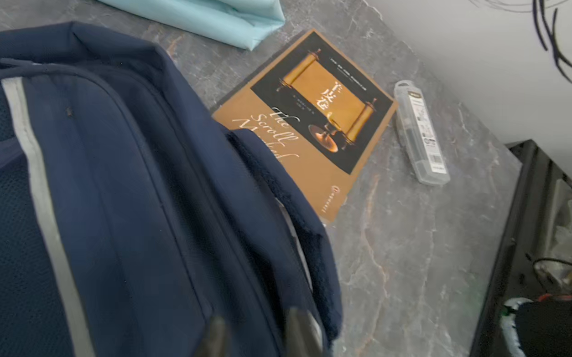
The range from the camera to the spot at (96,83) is 14.8cm.
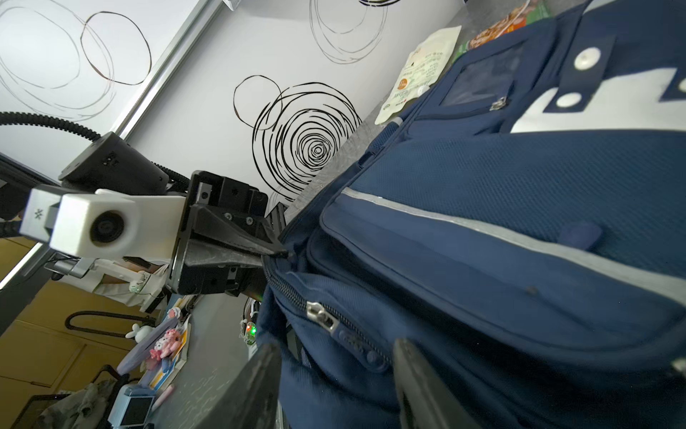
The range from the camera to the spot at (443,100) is 30.5cm.
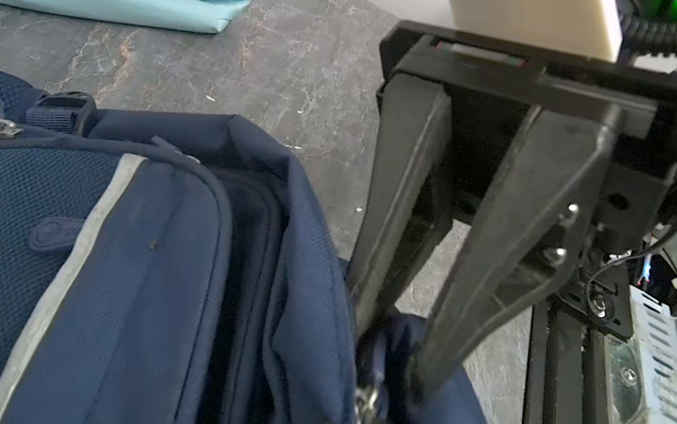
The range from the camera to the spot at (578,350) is 35.1cm.
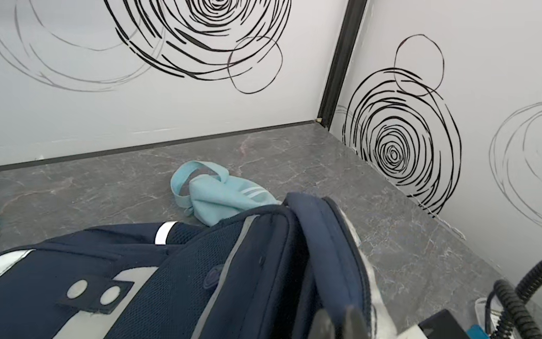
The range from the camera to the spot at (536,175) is 49.8cm.
